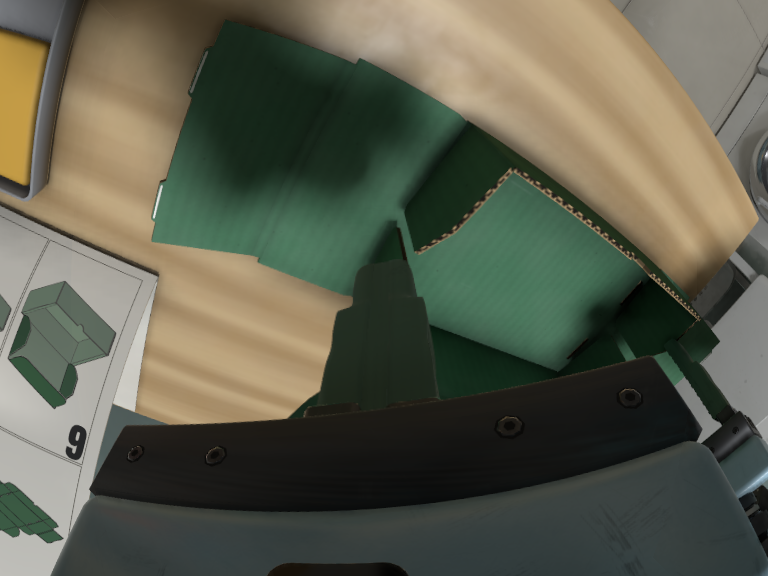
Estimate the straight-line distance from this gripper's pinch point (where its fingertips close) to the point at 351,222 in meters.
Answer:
0.10

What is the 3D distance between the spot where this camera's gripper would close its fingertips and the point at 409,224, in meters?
0.08

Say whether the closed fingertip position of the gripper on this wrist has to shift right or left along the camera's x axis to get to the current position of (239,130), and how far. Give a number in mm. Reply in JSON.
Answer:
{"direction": "left", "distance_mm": 74}

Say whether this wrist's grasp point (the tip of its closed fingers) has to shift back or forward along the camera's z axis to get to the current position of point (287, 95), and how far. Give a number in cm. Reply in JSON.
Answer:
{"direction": "forward", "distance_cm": 2.6}

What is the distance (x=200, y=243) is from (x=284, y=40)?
0.12 m

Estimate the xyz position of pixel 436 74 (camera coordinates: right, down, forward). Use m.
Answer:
(0.028, -0.114, 0.191)

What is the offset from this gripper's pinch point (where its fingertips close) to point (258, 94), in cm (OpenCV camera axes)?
(-6.2, -9.3, 1.8)

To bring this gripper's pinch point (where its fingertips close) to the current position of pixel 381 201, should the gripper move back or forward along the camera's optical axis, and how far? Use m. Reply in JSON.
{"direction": "forward", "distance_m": 0.080}

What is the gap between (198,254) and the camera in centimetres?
24.4

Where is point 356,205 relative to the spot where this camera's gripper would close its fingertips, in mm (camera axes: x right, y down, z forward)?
(-18, -48, 79)

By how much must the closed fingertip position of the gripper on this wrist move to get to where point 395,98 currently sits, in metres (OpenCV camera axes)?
(0.005, -0.099, 0.042)

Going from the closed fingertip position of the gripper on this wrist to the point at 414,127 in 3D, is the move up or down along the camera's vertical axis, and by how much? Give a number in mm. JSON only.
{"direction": "up", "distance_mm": 87}

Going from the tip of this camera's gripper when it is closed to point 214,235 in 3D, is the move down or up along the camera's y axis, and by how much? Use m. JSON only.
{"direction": "up", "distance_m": 0.030}

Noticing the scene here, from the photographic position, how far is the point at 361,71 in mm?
184

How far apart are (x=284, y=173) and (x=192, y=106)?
0.07 metres

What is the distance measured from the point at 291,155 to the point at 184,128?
62 mm

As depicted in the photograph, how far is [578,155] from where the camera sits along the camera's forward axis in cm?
22.5

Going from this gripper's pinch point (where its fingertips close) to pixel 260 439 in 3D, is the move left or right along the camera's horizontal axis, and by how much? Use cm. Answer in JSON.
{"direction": "left", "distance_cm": 2.3}

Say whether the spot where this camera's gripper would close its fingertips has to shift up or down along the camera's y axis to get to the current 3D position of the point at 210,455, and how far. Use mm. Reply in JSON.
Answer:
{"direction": "down", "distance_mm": 31}

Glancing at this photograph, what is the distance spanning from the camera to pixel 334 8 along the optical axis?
0.17 m
